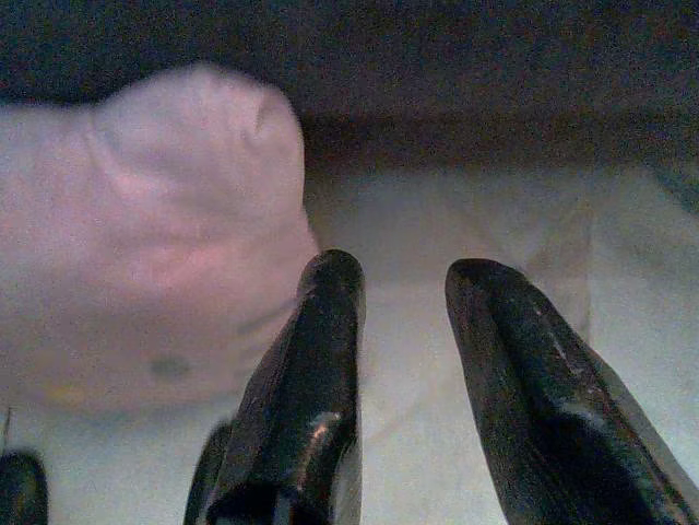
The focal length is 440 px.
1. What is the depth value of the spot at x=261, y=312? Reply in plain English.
By my estimate, the spot at x=261, y=312 is 37.7 cm from the camera.
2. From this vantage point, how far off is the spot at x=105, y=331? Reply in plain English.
The range from the camera to the spot at x=105, y=331 is 33.4 cm.
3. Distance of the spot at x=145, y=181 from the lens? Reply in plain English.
From where the picture was taken, the spot at x=145, y=181 is about 27.9 cm away.
